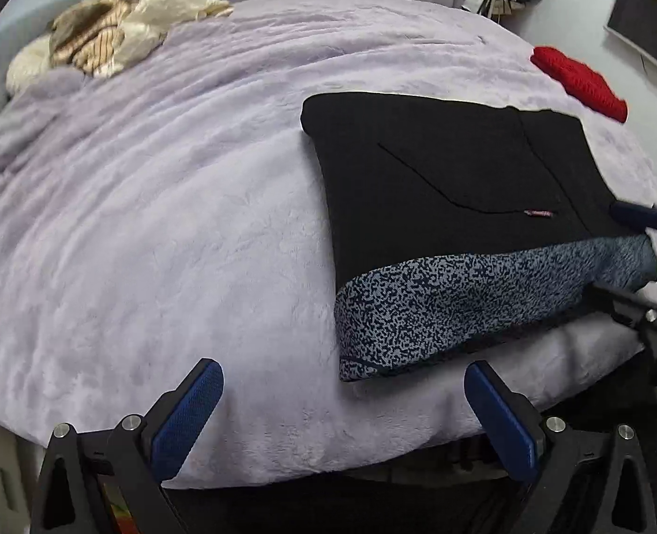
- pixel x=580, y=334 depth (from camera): 135mm
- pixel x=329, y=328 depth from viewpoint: 142mm
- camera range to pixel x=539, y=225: 122mm
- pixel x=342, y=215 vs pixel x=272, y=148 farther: pixel x=272, y=148
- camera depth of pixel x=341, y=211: 143mm
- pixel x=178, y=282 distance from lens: 161mm
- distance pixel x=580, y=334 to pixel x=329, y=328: 168mm
